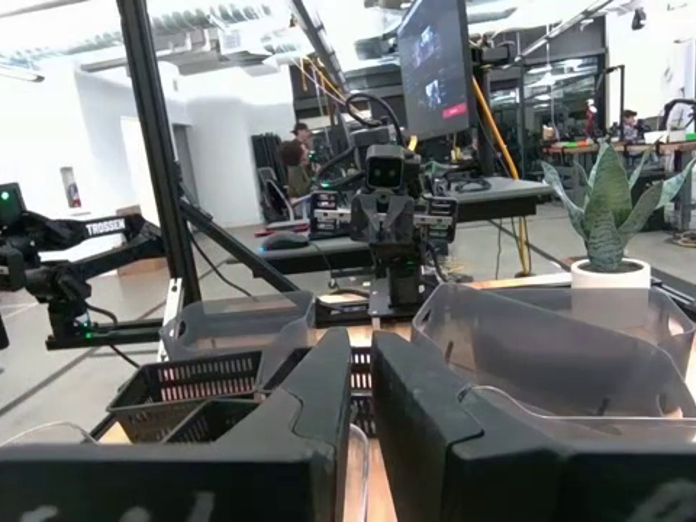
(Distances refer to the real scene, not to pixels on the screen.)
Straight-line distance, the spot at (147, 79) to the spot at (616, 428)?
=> Around 75.2 centimetres, point to point.
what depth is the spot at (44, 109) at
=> Looks like 444.0 centimetres.
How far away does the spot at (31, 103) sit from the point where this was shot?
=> Close to 435.1 centimetres.
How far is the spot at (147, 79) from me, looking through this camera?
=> 72.1 centimetres from the camera.
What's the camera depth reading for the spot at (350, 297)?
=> 91.9 centimetres, roughly.
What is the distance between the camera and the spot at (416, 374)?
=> It's 8.0 centimetres away.
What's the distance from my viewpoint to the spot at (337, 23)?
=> It's about 444.8 centimetres away.
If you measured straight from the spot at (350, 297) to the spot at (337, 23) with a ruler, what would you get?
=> Roughly 422.6 centimetres in a straight line.
